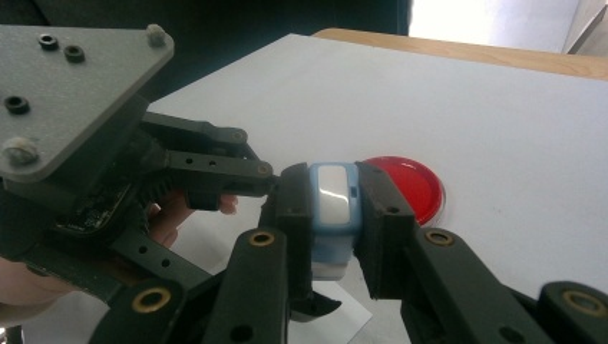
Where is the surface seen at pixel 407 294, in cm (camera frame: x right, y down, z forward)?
(2.5, 3.0, 7.5)

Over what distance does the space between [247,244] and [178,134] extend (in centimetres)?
9.8

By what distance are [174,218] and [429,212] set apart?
0.520ft

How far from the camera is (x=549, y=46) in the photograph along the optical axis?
4.439 ft

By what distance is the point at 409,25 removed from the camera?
1.683m

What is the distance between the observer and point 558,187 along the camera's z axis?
22.0 centimetres

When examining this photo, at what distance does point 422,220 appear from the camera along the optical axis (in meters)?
0.204

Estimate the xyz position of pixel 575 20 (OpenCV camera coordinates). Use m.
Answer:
(1.136, -0.629, 1.295)

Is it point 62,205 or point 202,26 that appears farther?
point 202,26

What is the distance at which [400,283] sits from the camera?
0.077m

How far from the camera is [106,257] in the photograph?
4.42 inches

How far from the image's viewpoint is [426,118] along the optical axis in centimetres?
31.2

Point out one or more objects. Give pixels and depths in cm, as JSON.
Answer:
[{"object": "red lid", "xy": [409, 185], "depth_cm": 23.2}, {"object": "small blue-and-white block", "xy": [330, 208], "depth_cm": 8.6}]

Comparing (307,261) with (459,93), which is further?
(459,93)

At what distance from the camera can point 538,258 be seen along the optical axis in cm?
18.5

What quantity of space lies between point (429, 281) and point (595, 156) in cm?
26.3

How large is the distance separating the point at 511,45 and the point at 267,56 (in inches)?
56.08

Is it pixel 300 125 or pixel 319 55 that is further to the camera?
pixel 319 55
